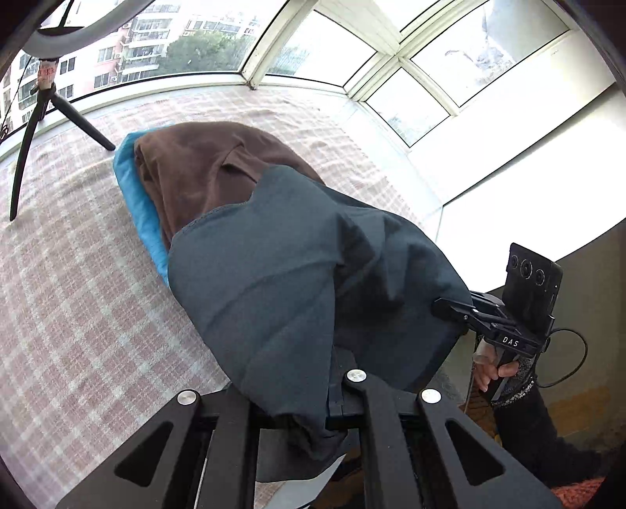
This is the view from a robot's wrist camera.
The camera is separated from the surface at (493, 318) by 19.5 centimeters.
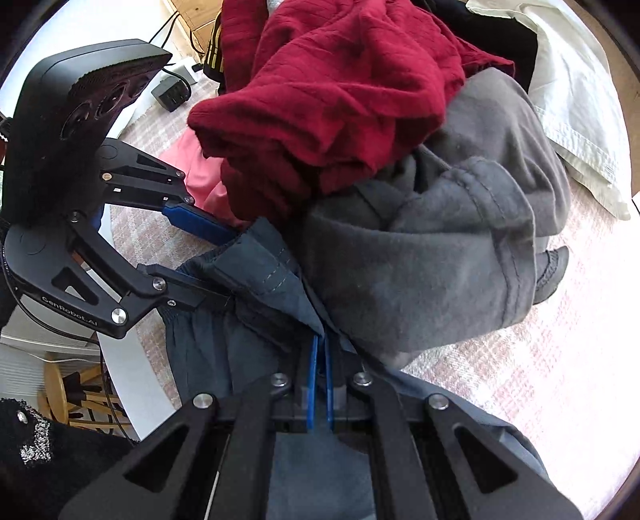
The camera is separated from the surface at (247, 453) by 4.7 centimeters.
